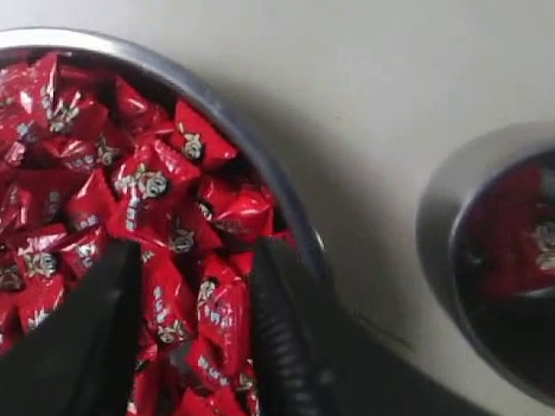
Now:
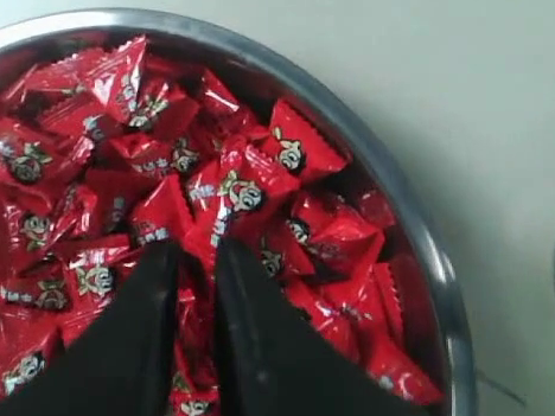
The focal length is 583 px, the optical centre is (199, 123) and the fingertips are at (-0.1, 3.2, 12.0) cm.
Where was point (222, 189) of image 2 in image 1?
[133, 180]
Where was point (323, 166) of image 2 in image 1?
[219, 154]
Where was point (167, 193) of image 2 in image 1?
[96, 185]
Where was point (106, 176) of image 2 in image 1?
[39, 174]
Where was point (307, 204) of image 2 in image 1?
[212, 187]
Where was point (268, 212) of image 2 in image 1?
[176, 197]
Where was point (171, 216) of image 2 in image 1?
[100, 205]
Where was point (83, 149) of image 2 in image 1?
[17, 153]
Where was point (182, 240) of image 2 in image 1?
[107, 225]
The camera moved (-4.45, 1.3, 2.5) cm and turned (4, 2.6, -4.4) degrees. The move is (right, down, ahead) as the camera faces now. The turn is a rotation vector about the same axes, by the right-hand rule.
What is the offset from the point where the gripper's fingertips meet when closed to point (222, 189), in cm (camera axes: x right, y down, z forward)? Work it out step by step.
Same point in image 1: (133, 180)
Lens distortion: small
With the camera's turn undone = (133, 180) rotated by (-4, -2.6, 4.4) degrees = (100, 216)
Disparity in x = 100 − 222 = -122 px
Pixels from centre = 100 − 199 = -99 px
Depth = (focal length × move right − pixels from centre × move ahead) / disparity = (583 × (-4.45) − (-99) × 2.5) / (-122) = (-2594.35 − (-247.5)) / (-122) = -2346.85 / (-122) = 19.2 cm
Right of the camera = (x − centre x) × depth / focal length = (222 − 199) × 19.2 / 583 = 0.8 cm
Down from the camera = (y − centre y) × depth / focal length = (189 − 123) × 19.2 / 583 = 2.2 cm
Offset = (right, down, depth) − fingertips = (0.8, 2.2, 19.2) − (-0.1, 3.2, 12.0) = (0.9, -1.0, 7.2) cm
Between the fingers? no
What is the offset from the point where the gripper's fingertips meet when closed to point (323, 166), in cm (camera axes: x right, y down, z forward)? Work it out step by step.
Same point in image 1: (219, 154)
Lens distortion: small
With the camera's turn undone = (219, 154) rotated by (-4, -2.6, 4.4) degrees = (189, 195)
Disparity in x = 189 − 323 = -134 px
Pixels from centre = 189 − 199 = -10 px
Depth = (focal length × move right − pixels from centre × move ahead) / disparity = (583 × (-4.45) − (-10) × 2.5) / (-134) = (-2594.35 − (-25)) / (-134) = -2569.35 / (-134) = 19.2 cm
Right of the camera = (x − centre x) × depth / focal length = (323 − 199) × 19.2 / 583 = 4.1 cm
Down from the camera = (y − centre y) × depth / focal length = (166 − 123) × 19.2 / 583 = 1.4 cm
Offset = (right, down, depth) − fingertips = (4.1, 1.4, 19.2) − (-0.1, 3.2, 12.0) = (4.2, -1.8, 7.2) cm
Between the fingers? no
